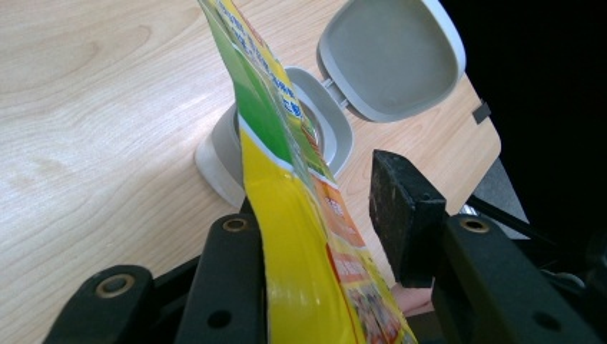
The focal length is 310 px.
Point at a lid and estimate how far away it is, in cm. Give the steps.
Pixel: (392, 56)
Opposite edges: (319, 60), (464, 60)
Apparent span = 464 - 319 = 145 px
True span ≈ 8.4 cm
Depth = focal length × true span / apparent span = 310 × 8.4 / 145 = 18.0 cm
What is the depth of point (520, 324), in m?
0.049
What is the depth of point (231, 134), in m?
0.171
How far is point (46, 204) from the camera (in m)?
0.204
